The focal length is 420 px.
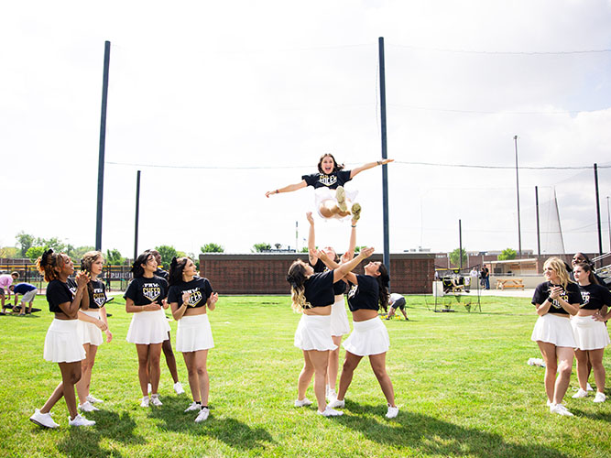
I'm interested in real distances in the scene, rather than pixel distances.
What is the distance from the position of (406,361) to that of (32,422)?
6.37m

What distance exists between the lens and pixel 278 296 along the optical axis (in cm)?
3247

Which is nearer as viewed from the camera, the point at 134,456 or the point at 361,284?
the point at 134,456

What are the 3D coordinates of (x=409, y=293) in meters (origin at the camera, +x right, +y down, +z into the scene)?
(8.13, 5.10, 33.02)

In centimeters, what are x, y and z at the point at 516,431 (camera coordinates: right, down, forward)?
(237, 229, 475)

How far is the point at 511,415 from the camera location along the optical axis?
5.30 m

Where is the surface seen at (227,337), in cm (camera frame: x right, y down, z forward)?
(-216, 302, 1157)

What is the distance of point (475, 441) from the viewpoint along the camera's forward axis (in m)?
4.51

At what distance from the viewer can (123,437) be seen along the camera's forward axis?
4.61 metres

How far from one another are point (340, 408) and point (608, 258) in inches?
2400

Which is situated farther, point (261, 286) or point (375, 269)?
point (261, 286)

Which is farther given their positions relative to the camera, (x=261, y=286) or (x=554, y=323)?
(x=261, y=286)

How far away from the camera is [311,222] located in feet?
16.6

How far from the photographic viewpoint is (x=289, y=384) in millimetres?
6773

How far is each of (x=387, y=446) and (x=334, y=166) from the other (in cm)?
304

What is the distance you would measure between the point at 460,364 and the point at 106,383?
643cm

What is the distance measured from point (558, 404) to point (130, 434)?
5263mm

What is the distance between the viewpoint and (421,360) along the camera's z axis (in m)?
8.57

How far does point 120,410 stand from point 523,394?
570 cm

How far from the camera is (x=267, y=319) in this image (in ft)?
54.7

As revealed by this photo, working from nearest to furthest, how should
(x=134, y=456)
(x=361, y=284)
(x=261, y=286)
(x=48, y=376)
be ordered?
1. (x=134, y=456)
2. (x=361, y=284)
3. (x=48, y=376)
4. (x=261, y=286)

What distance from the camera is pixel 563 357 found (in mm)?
5446

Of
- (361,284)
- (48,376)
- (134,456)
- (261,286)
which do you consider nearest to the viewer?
(134,456)
